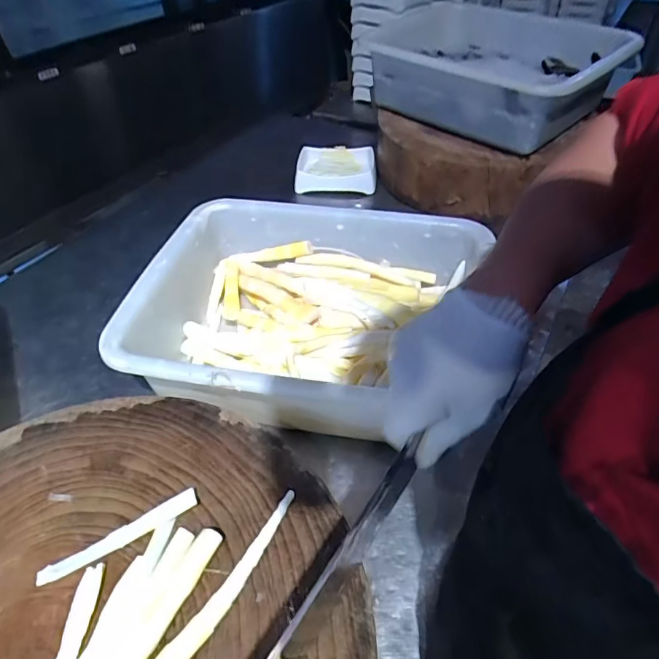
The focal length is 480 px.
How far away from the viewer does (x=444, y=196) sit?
0.810 meters

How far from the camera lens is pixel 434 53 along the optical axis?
0.873 metres

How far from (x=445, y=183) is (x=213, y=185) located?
0.646 m

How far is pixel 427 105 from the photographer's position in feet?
2.545

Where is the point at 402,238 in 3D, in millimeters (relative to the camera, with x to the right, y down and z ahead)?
(98, -123, 643)

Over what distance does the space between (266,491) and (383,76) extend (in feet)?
2.407

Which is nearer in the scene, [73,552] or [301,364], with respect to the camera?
[73,552]

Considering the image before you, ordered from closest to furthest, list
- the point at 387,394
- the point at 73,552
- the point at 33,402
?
1. the point at 73,552
2. the point at 387,394
3. the point at 33,402

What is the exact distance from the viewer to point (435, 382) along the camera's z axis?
28.8 cm

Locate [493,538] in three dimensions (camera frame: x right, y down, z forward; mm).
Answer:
(89, 113, 258)

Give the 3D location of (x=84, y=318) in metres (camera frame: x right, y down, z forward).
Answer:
(-0.354, -0.015, 0.686)

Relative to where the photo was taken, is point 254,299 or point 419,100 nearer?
point 254,299

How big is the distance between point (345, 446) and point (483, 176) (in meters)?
0.515

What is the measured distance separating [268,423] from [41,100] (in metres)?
1.040

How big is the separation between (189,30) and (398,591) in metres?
1.380

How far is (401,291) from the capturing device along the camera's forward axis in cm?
64.8

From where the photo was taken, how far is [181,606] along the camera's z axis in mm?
320

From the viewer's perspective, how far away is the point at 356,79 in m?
1.096

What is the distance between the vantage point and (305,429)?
1.750ft

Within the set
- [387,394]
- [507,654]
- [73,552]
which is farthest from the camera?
[387,394]

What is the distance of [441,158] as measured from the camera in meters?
0.748

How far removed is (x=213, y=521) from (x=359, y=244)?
0.408 m

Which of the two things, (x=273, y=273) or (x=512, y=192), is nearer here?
(x=273, y=273)
